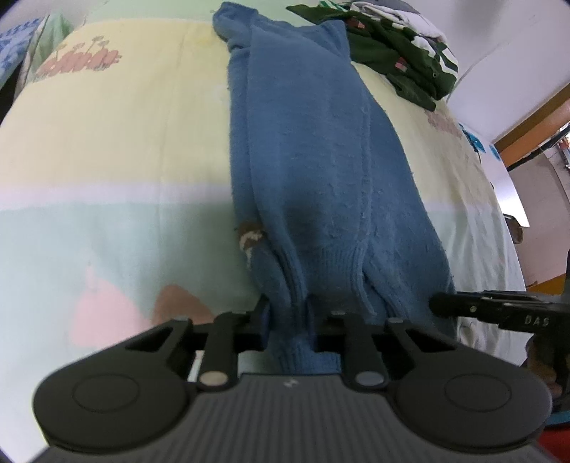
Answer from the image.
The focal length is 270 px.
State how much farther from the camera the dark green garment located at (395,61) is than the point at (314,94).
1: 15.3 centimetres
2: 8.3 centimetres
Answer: 1
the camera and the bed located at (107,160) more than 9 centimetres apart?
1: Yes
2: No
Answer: 1
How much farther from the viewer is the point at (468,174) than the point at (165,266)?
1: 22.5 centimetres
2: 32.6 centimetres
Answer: 1
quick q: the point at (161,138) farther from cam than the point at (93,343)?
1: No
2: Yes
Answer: 2
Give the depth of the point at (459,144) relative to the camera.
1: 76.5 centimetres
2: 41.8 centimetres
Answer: 2
